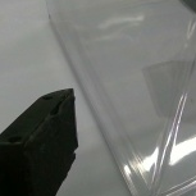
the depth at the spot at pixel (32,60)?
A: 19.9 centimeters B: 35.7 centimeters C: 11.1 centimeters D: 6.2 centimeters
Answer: A
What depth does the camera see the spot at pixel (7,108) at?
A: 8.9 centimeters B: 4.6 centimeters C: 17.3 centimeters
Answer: C
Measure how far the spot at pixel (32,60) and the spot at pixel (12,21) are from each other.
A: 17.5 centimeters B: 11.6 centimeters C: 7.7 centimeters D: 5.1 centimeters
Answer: D
